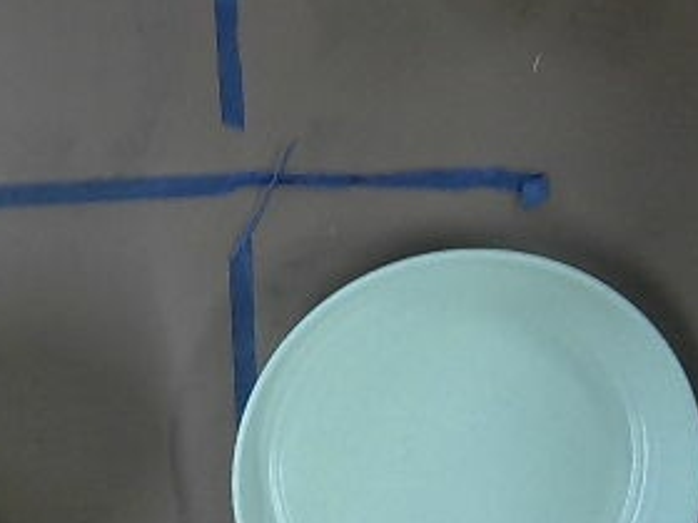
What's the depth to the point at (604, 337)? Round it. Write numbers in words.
fifty centimetres
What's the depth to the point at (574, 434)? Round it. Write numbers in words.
fifty-one centimetres
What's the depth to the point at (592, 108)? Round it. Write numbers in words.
fifty centimetres
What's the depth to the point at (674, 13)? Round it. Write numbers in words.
fifty centimetres
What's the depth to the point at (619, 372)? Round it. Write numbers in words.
fifty-one centimetres
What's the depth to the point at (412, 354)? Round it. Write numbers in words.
fifty centimetres
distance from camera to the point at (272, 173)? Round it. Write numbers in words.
forty-nine centimetres
